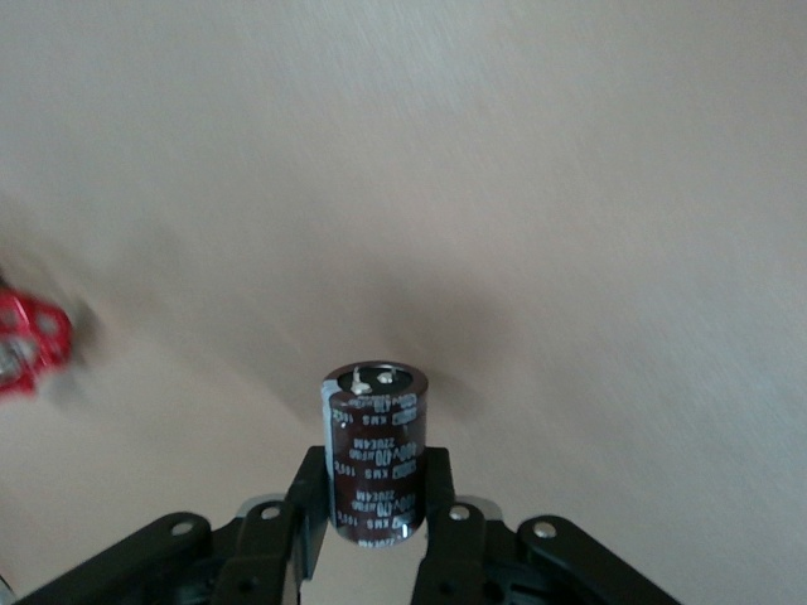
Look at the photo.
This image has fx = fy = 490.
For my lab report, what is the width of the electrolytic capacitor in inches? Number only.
1.1
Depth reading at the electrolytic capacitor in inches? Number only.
5.2
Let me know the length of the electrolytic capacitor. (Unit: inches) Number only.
2.1
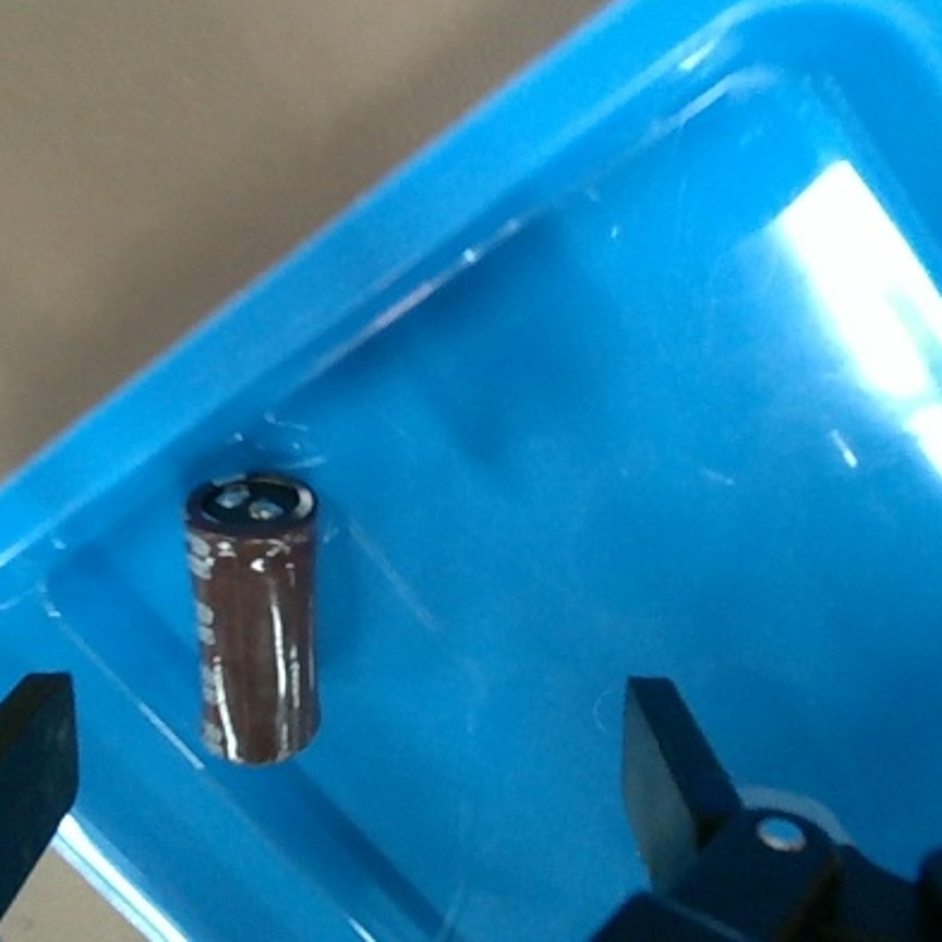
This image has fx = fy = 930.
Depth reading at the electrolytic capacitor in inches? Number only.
8.0
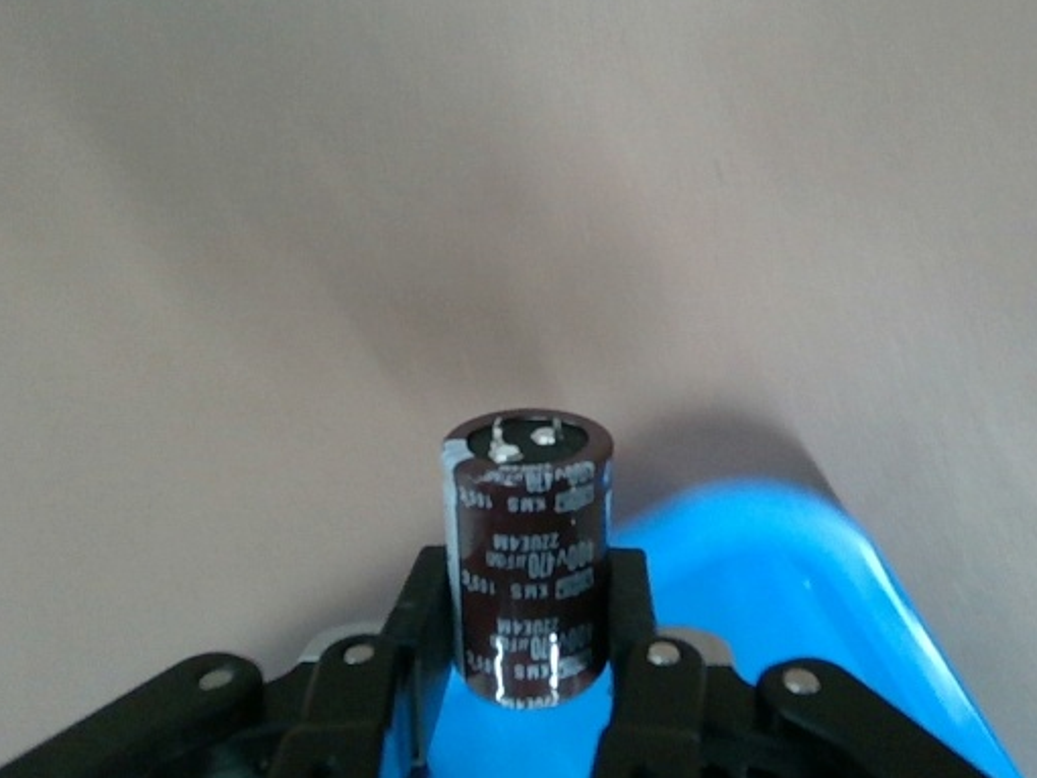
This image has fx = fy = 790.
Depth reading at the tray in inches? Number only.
9.1
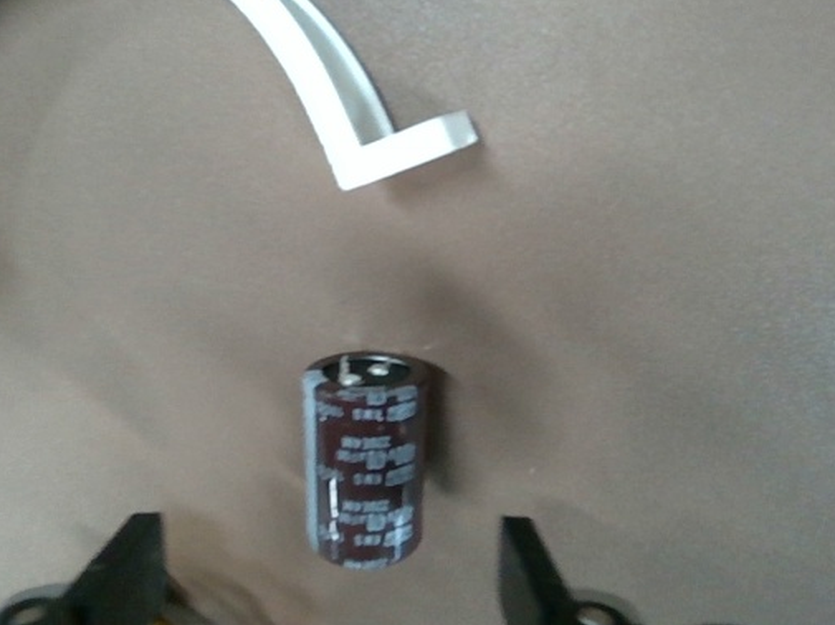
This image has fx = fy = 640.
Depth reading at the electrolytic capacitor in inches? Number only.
5.8
